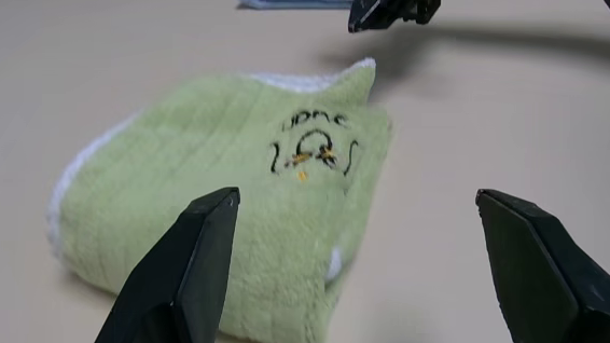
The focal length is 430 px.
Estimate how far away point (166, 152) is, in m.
0.25
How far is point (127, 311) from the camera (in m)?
0.07
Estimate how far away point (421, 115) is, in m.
0.32
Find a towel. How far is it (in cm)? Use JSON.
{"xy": [300, 142], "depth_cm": 25.3}
